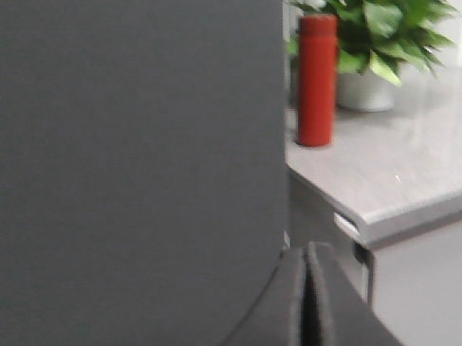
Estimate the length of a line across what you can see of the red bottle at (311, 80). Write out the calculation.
Actual size ≈ 7.0 cm
Opposite edges: (297, 80), (335, 81)
Size in pixels = √((335 - 297)² + (81 - 80)²) = 38 px
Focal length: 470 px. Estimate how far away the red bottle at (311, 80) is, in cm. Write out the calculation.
Distance = focal length × actual size / size in pixels = 470 × 7.0 / 38 = 86.6 cm
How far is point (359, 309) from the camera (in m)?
0.083
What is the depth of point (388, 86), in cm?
110.4
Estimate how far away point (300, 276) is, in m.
0.095
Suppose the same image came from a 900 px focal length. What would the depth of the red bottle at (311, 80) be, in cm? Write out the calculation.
Distance = focal length × actual size / size in pixels = 900 × 7.0 / 38 = 165.8 cm
